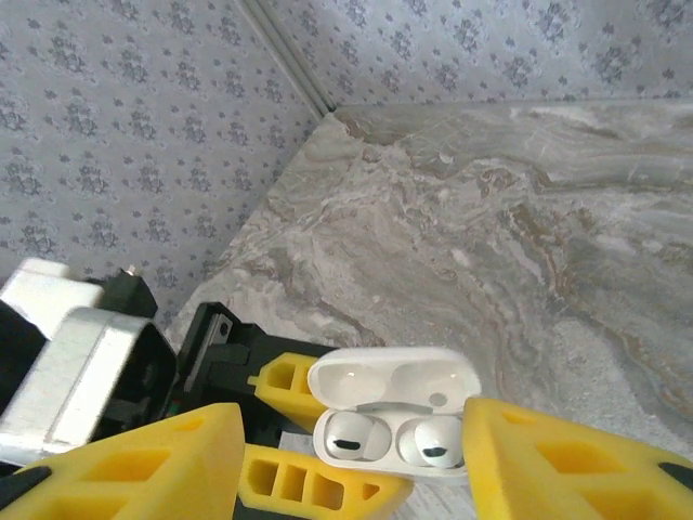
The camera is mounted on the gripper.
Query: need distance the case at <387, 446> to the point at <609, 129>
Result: 51.2 cm
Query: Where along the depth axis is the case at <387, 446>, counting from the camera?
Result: 14.1 cm
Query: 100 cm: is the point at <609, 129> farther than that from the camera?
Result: nope
